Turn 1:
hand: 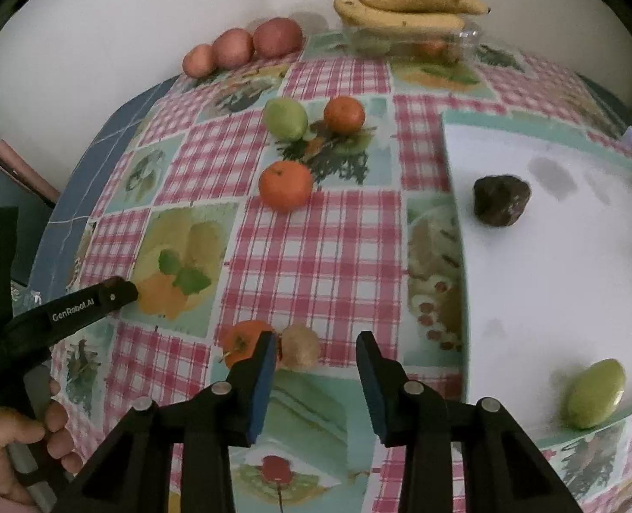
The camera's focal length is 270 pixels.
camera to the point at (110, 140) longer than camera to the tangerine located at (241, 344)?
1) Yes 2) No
1)
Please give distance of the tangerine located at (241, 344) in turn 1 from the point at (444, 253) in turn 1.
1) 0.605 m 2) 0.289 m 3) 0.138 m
3)
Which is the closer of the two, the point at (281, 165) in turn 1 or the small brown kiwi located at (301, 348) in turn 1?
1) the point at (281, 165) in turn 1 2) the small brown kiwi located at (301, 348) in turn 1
2)
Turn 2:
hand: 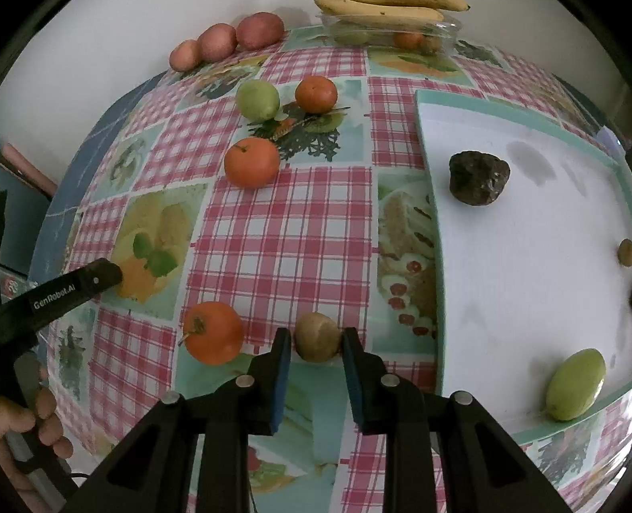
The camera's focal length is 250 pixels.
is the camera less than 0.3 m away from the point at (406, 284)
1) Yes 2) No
1)
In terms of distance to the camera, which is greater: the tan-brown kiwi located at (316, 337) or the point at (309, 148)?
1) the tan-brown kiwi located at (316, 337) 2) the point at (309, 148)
2)
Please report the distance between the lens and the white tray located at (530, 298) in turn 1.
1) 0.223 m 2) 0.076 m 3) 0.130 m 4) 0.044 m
3)
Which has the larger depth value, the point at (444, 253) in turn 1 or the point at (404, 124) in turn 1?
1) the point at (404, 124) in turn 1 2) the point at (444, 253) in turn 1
1)
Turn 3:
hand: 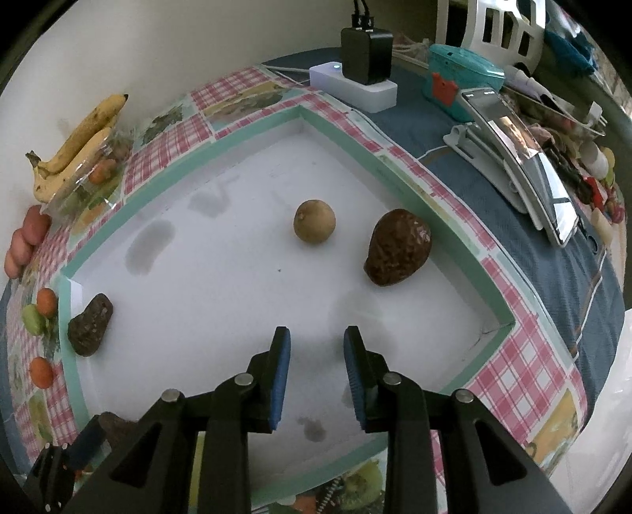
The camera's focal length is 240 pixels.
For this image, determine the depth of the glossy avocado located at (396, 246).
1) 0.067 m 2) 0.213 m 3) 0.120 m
3)
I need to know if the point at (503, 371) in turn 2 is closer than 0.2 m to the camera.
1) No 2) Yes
2)
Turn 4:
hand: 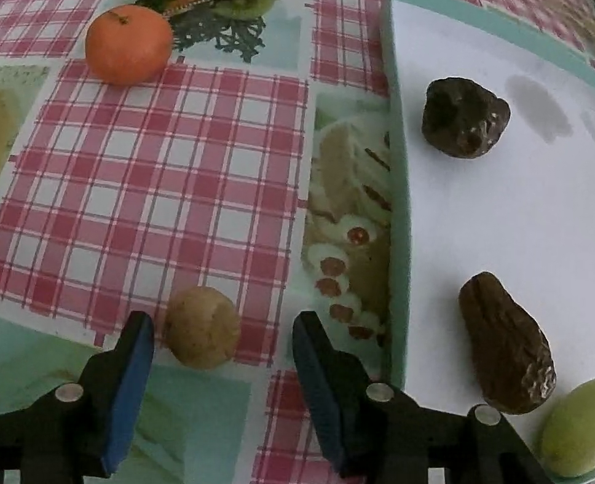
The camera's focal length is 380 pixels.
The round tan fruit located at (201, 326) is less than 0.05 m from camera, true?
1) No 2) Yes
1)
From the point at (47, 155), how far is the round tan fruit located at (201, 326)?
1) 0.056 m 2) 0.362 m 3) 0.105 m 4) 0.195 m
3)
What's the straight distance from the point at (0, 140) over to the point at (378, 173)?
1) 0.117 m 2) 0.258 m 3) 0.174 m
3)
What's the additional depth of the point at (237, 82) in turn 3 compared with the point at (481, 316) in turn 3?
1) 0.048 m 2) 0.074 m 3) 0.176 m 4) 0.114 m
3)
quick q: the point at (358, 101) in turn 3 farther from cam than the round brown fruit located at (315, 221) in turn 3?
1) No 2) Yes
2)
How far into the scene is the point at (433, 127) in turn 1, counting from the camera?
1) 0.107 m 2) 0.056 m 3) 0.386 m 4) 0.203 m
4)
